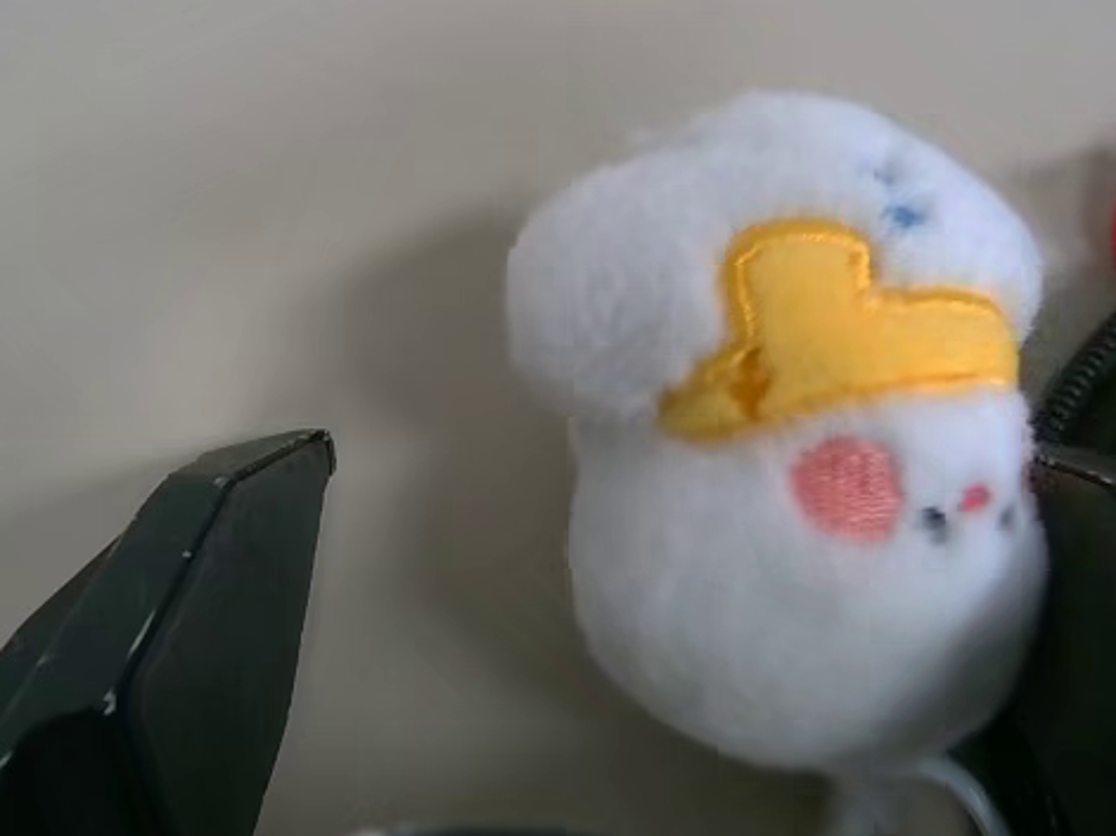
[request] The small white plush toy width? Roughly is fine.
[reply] 0.04m
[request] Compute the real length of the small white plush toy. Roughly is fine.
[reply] 0.06m
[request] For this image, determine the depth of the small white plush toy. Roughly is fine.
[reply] 0.08m
